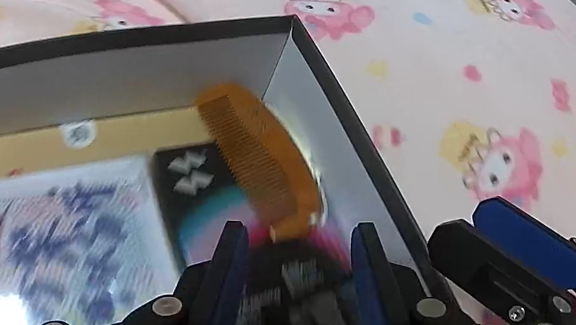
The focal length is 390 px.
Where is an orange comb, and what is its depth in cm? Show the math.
Location: (259, 159)
Endpoints: (233, 176), (296, 141)
Size in pixels = sqrt((296 - 233)^2 + (176 - 141)^2) = 72 px
True size ≈ 4.9 cm
Distance = focal length * true size / size in pixels = 390 * 4.9 / 72 = 26.5 cm
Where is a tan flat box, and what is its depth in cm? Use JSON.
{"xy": [2, 153], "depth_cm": 21.2}
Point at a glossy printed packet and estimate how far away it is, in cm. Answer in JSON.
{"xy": [46, 248], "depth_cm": 17.8}
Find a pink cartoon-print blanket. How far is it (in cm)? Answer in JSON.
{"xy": [458, 76], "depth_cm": 31.7}
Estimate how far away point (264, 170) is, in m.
0.25
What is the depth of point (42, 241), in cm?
17.9
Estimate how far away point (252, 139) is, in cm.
26.0
